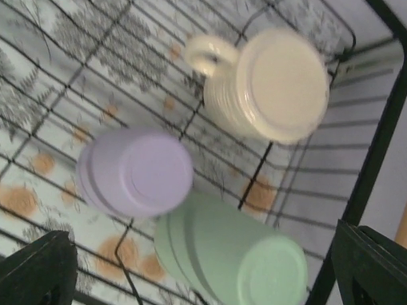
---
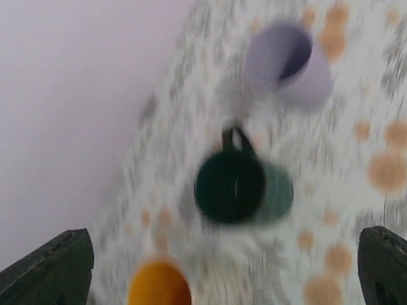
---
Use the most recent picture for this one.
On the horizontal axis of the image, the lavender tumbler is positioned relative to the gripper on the right.
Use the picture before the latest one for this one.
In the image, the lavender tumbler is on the left.
